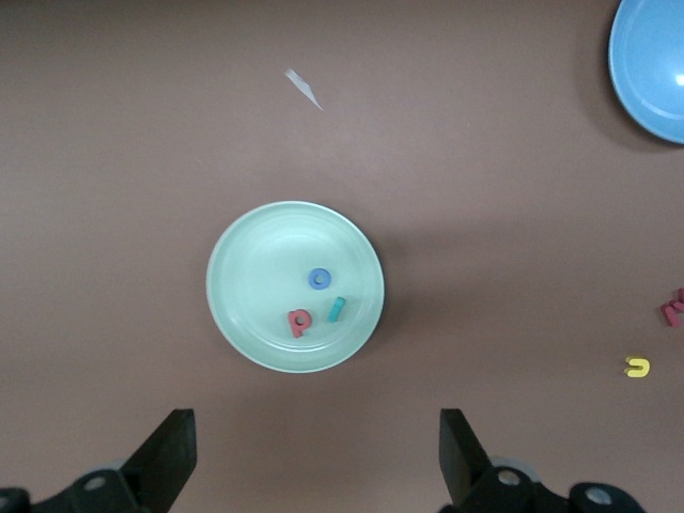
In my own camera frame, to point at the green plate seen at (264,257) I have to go up.
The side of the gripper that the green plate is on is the left.
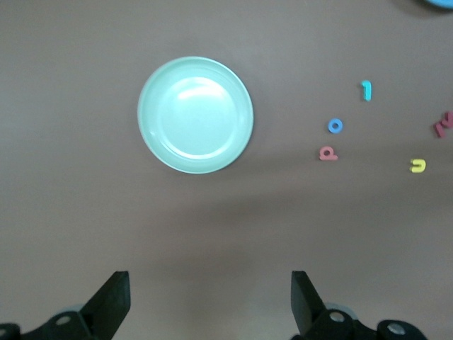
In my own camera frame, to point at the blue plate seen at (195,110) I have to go up.
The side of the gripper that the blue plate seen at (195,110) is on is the left.
